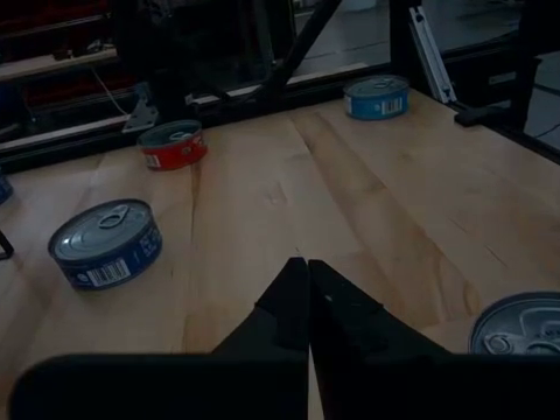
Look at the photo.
1. For the log: distance between pixel (559,342) and pixel (123,176) in metres? Just the number.
0.460
2. Please compute the straight-line distance between pixel (88,285) and pixel (85,315). Answer in metres. Just the number.
0.027
3. How far is pixel (559,342) from me, looking through this camera in metres? Just the number.
0.167
4. Work out whether pixel (123,176) or pixel (85,315) is the more distant one.
pixel (123,176)
